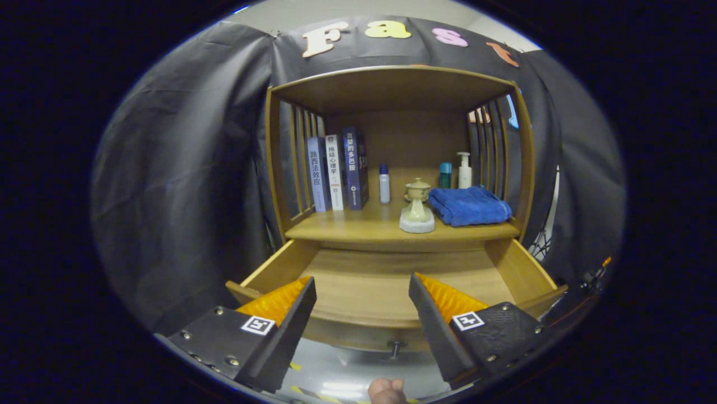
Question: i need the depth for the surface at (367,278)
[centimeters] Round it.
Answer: Approximately 42 cm.

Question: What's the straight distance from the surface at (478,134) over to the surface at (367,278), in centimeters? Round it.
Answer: Approximately 59 cm.

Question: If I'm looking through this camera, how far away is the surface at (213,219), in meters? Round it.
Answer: Approximately 0.49 m.

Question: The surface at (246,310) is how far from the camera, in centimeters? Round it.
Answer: Approximately 8 cm.

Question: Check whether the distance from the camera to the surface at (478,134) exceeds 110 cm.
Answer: Nope.

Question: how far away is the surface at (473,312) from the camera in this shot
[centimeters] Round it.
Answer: Approximately 7 cm.

